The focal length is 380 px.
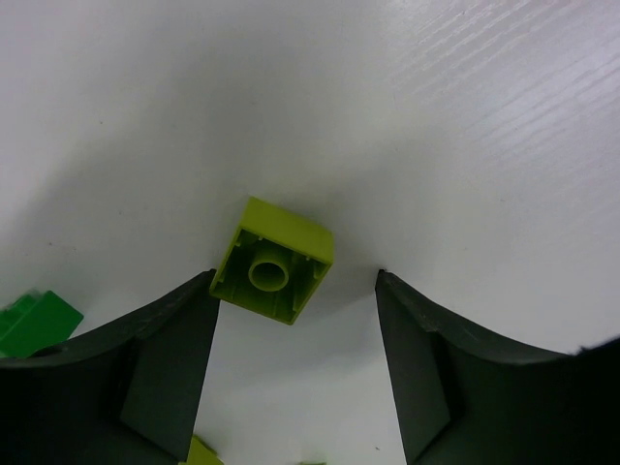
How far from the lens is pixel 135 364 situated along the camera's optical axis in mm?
81

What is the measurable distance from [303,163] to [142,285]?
0.087m

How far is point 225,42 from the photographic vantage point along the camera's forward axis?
0.107 metres

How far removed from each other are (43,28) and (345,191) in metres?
0.101

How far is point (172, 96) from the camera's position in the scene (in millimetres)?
115

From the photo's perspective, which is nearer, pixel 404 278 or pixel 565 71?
pixel 565 71

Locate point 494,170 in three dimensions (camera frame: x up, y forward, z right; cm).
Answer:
(2.1, 12.3, 5.9)

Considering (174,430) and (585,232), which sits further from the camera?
(585,232)

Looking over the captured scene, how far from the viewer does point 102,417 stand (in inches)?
2.70

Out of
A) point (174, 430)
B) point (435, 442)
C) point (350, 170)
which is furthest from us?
point (350, 170)

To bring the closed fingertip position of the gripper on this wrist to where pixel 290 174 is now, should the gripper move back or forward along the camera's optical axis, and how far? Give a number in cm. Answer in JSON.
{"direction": "back", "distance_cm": 2.2}

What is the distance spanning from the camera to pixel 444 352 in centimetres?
7.8

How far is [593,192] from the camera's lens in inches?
4.96

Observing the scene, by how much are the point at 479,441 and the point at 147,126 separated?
0.398 ft

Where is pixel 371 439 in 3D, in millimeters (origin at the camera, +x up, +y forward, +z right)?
(-114, 209, 32)

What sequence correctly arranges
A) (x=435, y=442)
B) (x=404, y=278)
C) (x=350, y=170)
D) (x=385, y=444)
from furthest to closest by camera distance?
(x=385, y=444)
(x=404, y=278)
(x=350, y=170)
(x=435, y=442)

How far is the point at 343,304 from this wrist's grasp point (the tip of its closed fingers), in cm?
2.3

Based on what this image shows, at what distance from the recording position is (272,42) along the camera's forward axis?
0.106 m

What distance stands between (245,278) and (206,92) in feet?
0.205

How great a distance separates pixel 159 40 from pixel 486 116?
0.324 ft

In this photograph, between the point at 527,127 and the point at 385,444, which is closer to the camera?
the point at 527,127

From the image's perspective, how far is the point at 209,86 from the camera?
0.372 ft

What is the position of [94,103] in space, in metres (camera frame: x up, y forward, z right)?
(0.040, 0.117, -0.068)

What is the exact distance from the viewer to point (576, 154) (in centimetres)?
11.9

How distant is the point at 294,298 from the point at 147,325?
0.179ft

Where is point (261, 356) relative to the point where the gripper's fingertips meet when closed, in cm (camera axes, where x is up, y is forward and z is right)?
(-3.9, 2.7, -1.8)

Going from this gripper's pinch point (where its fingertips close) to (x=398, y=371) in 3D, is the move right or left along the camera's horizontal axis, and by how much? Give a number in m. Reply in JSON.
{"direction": "right", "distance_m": 0.033}
